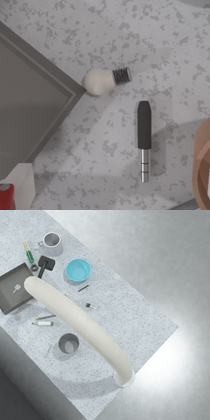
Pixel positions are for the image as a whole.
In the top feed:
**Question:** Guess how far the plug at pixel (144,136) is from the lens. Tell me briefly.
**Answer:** The camera sees the plug at pixel (144,136) at a depth of 238 millimetres.

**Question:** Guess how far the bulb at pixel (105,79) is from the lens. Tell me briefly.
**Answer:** The camera sees the bulb at pixel (105,79) at a depth of 229 millimetres.

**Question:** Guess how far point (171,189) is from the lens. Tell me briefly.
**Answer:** The camera sees point (171,189) at a depth of 253 millimetres.

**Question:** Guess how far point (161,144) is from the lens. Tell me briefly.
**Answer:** The camera sees point (161,144) at a depth of 248 millimetres.

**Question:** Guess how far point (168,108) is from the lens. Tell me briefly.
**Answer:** The camera sees point (168,108) at a depth of 242 millimetres.

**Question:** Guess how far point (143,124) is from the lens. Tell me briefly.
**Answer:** The camera sees point (143,124) at a depth of 237 millimetres.

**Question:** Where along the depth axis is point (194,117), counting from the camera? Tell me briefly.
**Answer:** In camera coordinates, point (194,117) has a depth of 239 millimetres.

